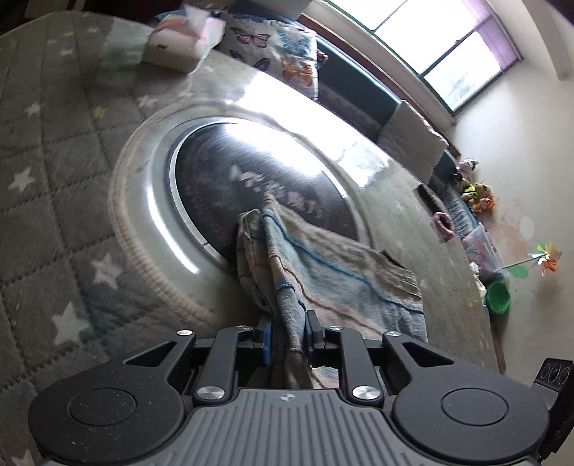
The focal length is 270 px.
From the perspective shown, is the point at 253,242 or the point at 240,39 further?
the point at 240,39

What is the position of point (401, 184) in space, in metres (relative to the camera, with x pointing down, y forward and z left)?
(-0.152, 0.549, -0.252)

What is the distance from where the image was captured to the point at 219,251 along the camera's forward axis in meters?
0.200

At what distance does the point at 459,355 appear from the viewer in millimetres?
341

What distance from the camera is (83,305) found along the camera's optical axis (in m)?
0.119

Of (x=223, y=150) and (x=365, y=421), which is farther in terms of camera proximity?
(x=223, y=150)

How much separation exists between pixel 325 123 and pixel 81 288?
1.580ft

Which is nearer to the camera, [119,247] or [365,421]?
[365,421]

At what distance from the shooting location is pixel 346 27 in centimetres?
168.0

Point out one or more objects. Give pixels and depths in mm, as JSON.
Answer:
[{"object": "tissue box", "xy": [183, 43], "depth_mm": 254}, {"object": "butterfly pillow", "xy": [276, 61], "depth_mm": 1141}, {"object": "folded striped cloth", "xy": [323, 265], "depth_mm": 201}, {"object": "green cup", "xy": [498, 296], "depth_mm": 1500}]

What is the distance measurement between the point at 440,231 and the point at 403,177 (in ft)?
0.521

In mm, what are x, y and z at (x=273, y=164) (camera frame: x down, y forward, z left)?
(-103, 300, 19)

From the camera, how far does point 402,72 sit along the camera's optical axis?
2.009 metres

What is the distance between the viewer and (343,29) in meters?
1.699

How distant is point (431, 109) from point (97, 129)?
3084 mm

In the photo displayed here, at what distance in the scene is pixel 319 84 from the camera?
153.6 cm

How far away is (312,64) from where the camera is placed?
4.158 ft

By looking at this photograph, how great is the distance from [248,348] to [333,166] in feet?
1.124
